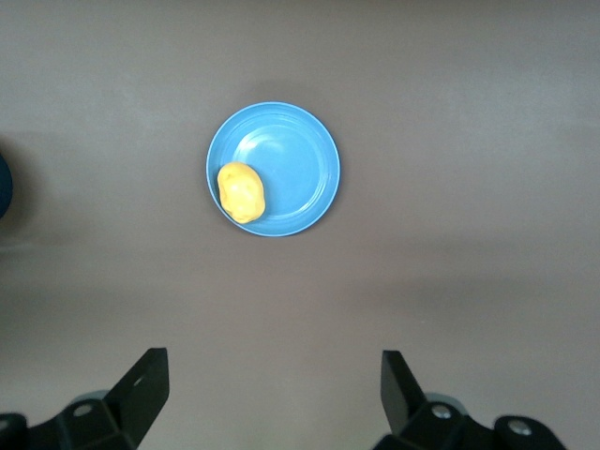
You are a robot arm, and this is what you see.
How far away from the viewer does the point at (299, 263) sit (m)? 0.588 m
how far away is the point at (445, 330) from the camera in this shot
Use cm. 61.0 cm
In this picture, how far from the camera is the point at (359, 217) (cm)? 57.7 cm
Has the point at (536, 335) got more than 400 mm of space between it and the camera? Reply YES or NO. YES
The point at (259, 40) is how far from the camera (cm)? 53.0 cm
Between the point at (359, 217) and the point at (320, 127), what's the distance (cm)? 15.4 cm
